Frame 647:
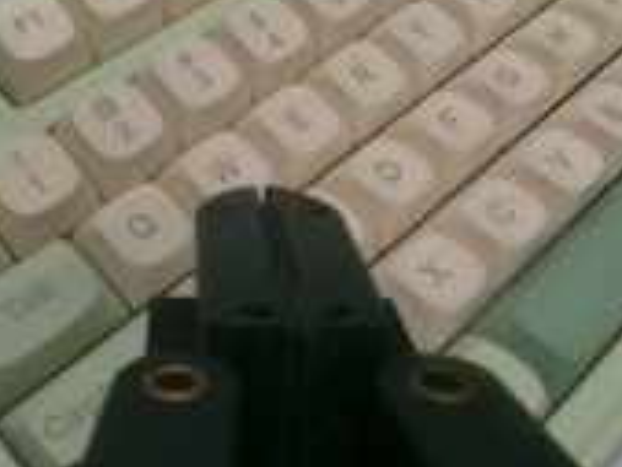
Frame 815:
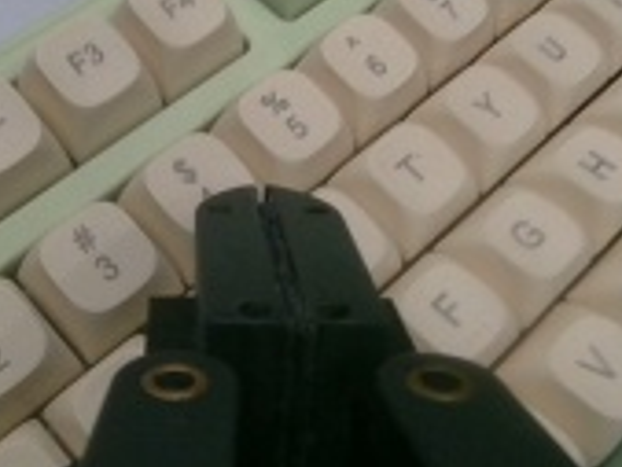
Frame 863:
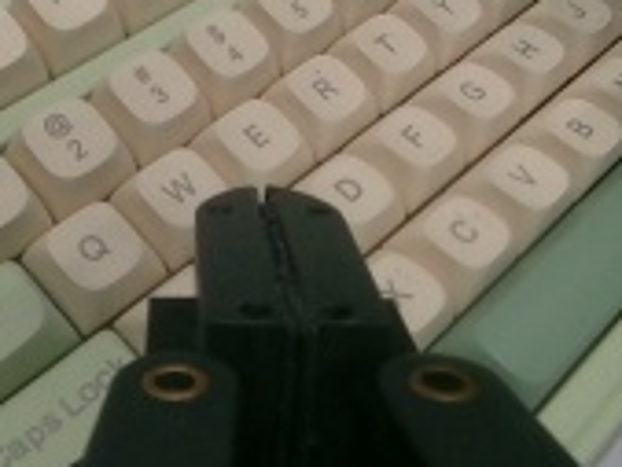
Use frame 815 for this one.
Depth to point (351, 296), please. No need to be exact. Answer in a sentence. From the lens, point (351, 296) is about 8 cm away.
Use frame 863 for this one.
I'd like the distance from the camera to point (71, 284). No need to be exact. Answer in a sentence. The depth of point (71, 284) is 12 cm.
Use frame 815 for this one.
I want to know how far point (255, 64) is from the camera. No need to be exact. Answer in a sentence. Point (255, 64) sits 14 cm from the camera.
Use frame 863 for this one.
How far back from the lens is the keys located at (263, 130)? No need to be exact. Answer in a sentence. Relative to the camera, the keys located at (263, 130) sit at a depth of 15 cm.
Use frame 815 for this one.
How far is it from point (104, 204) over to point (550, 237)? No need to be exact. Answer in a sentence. Point (104, 204) and point (550, 237) are 7 cm apart.
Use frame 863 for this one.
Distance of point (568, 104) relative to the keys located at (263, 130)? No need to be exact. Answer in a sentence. From the keys located at (263, 130) to point (568, 104) it is 6 cm.
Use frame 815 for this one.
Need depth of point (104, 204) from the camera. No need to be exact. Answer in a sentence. Point (104, 204) appears at a camera distance of 11 cm.
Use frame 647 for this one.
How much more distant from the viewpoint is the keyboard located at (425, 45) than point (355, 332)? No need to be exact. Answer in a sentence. The distance from the camera to the keyboard located at (425, 45) minus the distance to point (355, 332) comes out to 9 cm.
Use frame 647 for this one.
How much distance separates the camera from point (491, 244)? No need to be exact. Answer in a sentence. Point (491, 244) appears at a camera distance of 15 cm.
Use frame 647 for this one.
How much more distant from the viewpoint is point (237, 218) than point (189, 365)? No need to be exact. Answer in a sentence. The camera's distance to point (237, 218) is greater than its distance to point (189, 365) by 2 cm.
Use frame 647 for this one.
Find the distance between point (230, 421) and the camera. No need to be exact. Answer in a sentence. Point (230, 421) is at a depth of 6 cm.
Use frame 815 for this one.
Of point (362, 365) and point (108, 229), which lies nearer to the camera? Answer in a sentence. Comparing how far point (362, 365) and point (108, 229) are from the camera, the nearer is point (362, 365).
